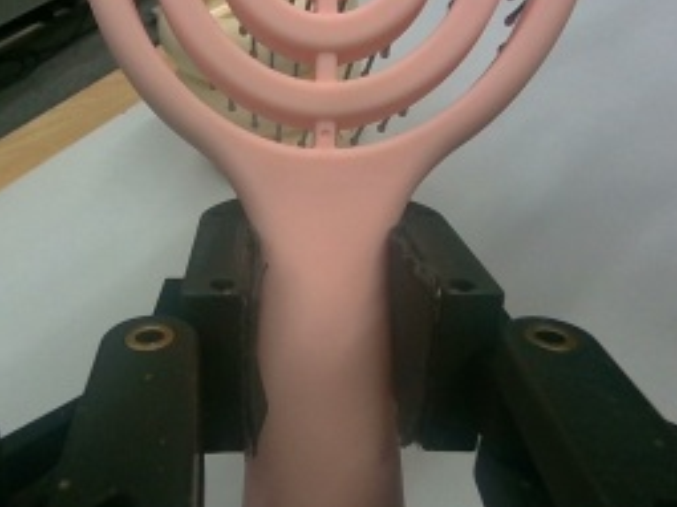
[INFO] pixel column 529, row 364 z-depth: 7.1 cm.
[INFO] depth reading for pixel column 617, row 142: 31.9 cm.
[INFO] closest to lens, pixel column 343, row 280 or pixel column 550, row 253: Pixel column 343, row 280.
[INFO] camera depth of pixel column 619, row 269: 26.8 cm.
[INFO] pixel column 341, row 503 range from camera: 8.5 cm.
